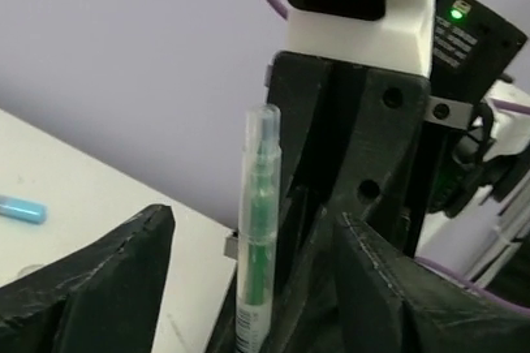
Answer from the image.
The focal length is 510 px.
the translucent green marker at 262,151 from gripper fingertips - 3.3 cm
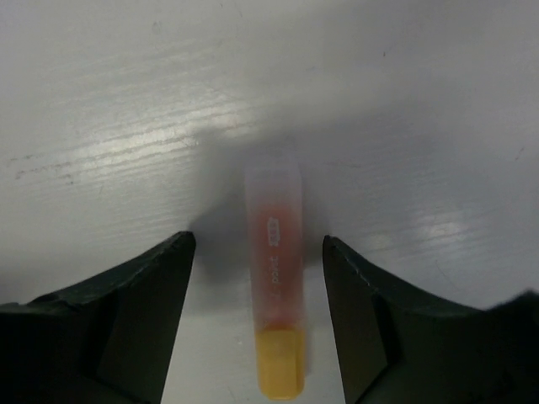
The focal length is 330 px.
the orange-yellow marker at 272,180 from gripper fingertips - 2.9 cm
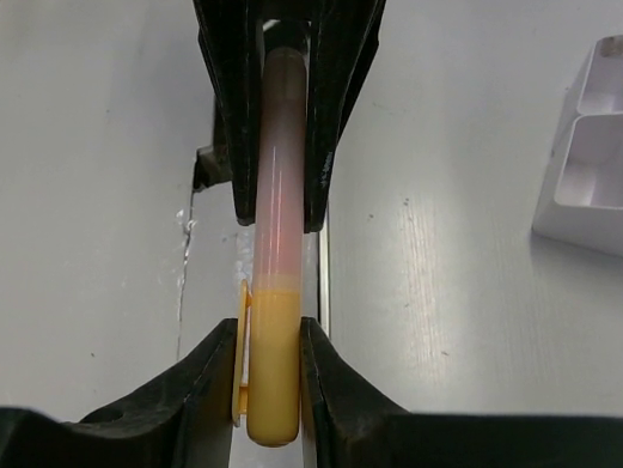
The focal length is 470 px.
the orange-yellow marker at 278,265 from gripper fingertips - 2.5 cm
